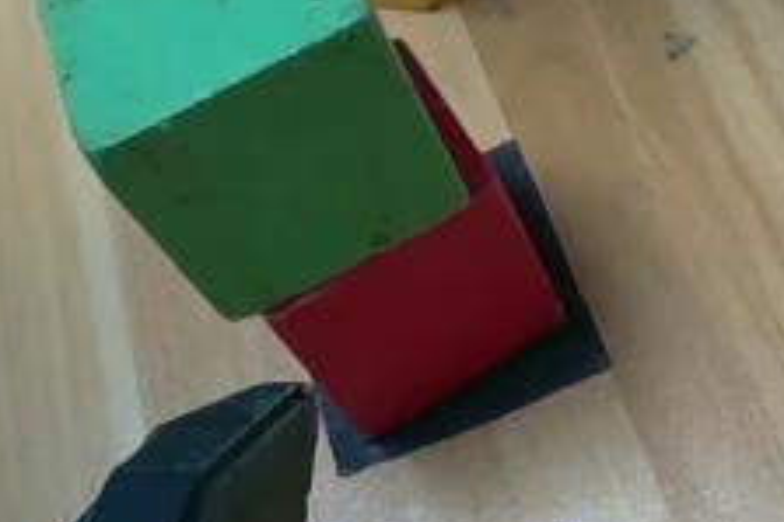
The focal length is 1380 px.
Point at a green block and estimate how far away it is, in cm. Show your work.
Location: (236, 89)
Endpoints: (96, 168), (376, 24)
Span in the image = √((376 − 96)² + (168 − 24)²) = 315 px
Physical span ≈ 4.1 cm
Distance = focal length × physical span / span in the image = 1380 × 4.1 / 315 = 18.0 cm
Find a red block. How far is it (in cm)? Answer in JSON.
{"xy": [446, 306], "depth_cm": 22.0}
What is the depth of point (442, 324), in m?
0.223
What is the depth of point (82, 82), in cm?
18.3
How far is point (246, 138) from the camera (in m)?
0.182
